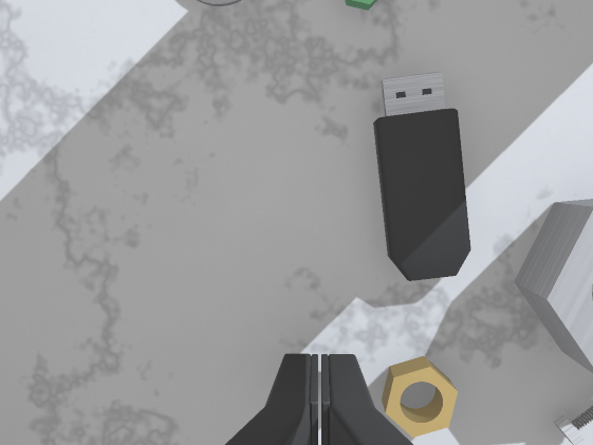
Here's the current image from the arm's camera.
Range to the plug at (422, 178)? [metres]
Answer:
0.130 metres
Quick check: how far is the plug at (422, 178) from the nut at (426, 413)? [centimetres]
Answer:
6.0 centimetres
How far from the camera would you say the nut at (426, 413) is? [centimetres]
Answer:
13.9 centimetres
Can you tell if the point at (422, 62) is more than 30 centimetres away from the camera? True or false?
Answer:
false
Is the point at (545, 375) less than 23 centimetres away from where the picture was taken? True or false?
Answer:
true
